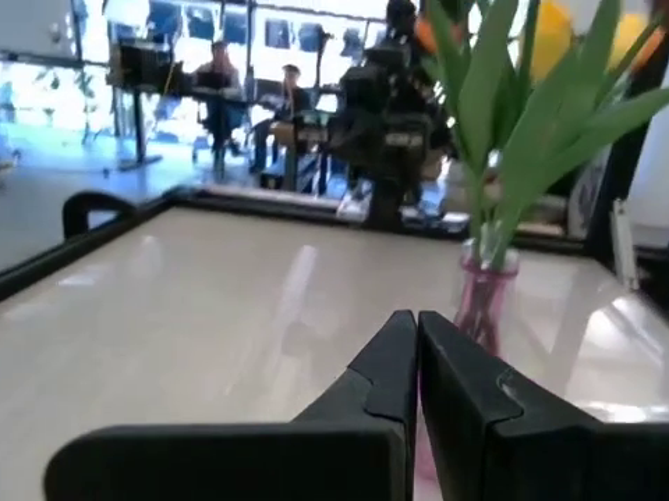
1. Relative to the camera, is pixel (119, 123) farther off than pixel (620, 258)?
yes
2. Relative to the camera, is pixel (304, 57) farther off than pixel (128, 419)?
yes
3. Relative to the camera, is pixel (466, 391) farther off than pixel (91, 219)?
no
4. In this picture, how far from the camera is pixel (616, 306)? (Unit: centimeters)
about 56.7 cm
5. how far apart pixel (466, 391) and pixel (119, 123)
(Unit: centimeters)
about 520.3 cm
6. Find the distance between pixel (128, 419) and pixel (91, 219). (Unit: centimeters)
about 44.0 cm
